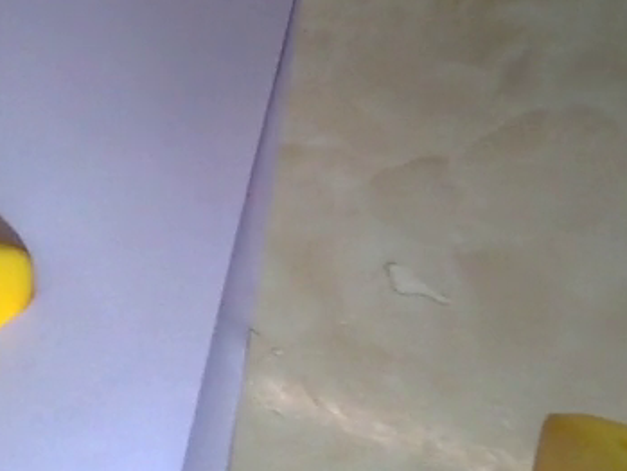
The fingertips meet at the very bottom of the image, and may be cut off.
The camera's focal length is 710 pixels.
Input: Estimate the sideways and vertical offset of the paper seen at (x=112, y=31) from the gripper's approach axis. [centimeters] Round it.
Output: Left by 3 cm / up by 3 cm.
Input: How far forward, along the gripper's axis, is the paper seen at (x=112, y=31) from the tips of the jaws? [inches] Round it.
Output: 4 in.
